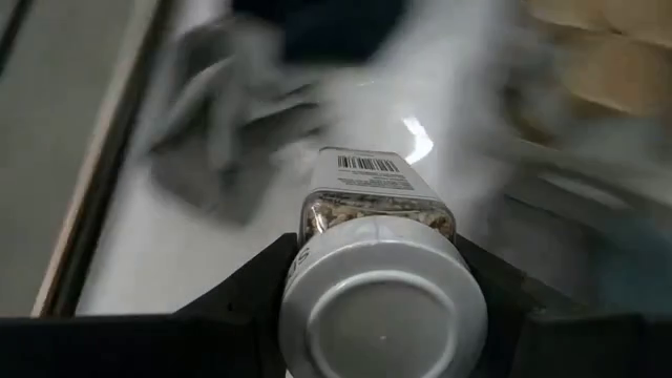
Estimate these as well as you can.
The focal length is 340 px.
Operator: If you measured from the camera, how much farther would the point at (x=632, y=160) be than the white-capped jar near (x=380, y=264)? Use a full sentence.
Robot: The point at (x=632, y=160) is more remote from the camera than the white-capped jar near (x=380, y=264) by 198 mm.
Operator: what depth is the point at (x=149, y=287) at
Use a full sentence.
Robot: The camera depth at the point at (x=149, y=287) is 332 mm.
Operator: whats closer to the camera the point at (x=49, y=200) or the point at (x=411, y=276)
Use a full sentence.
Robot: Depth-wise, of the point at (x=49, y=200) and the point at (x=411, y=276), the nearer is the point at (x=411, y=276).
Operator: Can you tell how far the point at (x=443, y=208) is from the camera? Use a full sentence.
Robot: From the lens, the point at (x=443, y=208) is about 89 mm away.
